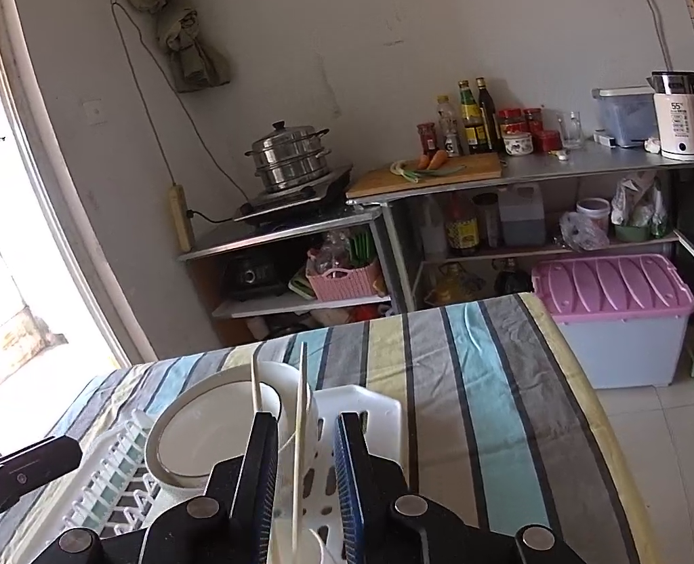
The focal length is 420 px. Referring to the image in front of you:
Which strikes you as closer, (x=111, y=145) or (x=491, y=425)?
(x=491, y=425)

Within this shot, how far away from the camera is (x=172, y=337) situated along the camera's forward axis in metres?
1.333

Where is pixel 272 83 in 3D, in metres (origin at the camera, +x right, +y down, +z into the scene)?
(-0.275, -0.793, 1.502)

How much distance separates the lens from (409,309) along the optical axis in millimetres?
1291

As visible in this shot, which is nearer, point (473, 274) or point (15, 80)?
point (15, 80)

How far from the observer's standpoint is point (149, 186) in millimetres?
1282

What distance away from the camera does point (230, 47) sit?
1459mm

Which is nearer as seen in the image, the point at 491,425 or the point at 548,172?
the point at 491,425

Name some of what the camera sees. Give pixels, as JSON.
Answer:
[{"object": "white kettle", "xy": [679, 114]}]

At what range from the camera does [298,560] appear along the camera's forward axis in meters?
0.200

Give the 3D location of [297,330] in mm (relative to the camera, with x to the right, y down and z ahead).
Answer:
(-194, 189, 1615)

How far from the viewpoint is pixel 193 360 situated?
593 millimetres

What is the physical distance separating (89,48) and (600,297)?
1.799m

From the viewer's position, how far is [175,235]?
4.511 feet

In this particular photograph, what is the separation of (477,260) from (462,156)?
0.380 meters

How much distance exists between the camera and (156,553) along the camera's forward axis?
5.6 cm

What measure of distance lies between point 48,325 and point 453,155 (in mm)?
3456

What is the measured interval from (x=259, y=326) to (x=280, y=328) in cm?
8.9
